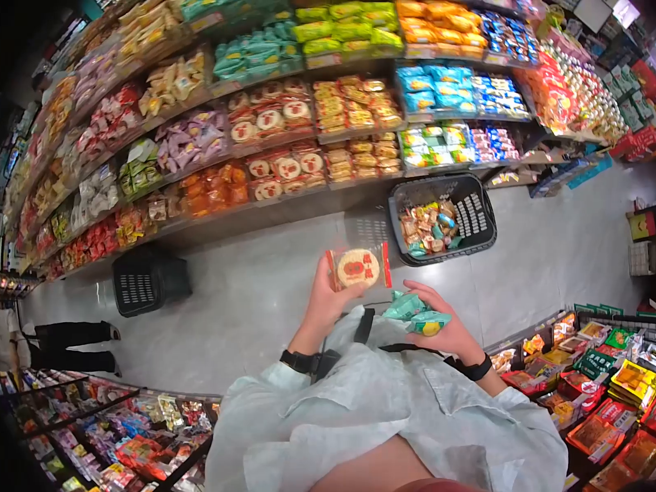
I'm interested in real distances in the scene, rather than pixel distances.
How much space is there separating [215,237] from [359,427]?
1.586 meters

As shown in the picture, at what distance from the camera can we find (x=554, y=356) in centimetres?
90.0

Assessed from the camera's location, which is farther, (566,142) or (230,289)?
(230,289)

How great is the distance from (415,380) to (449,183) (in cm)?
112.6

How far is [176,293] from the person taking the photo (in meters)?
1.579

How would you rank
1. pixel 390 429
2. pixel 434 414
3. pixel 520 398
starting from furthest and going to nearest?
pixel 520 398 > pixel 434 414 > pixel 390 429

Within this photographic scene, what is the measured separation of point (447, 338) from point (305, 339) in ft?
0.816

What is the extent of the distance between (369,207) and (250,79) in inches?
42.40

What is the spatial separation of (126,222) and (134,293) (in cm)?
65.9

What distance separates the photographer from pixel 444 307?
0.405 metres

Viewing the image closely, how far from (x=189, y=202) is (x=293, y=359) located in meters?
0.814

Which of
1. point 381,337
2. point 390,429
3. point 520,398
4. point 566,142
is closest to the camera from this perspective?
point 390,429

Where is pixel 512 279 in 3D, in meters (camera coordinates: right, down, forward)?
(1.219, 0.218, 1.334)

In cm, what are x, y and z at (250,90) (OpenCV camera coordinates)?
(-26.6, -51.0, 69.2)

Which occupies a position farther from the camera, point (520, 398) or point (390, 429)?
point (520, 398)

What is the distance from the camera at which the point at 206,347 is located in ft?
5.222

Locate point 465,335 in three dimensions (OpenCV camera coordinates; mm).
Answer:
(242, 160, 381)

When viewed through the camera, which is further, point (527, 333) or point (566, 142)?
point (527, 333)

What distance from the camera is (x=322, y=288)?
43.9 centimetres

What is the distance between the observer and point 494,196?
4.531 feet

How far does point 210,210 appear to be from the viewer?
3.117 feet

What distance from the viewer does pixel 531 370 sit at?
0.950 metres

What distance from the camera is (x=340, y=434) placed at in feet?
0.619
